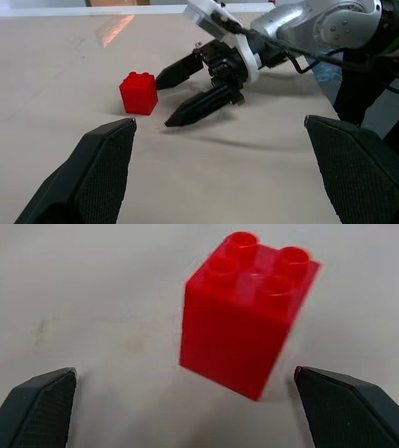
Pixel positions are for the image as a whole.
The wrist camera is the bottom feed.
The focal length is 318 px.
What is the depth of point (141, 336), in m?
0.122
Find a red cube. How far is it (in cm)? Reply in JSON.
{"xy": [247, 321], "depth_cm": 8.6}
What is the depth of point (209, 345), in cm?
9.7
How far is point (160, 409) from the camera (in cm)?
10.3
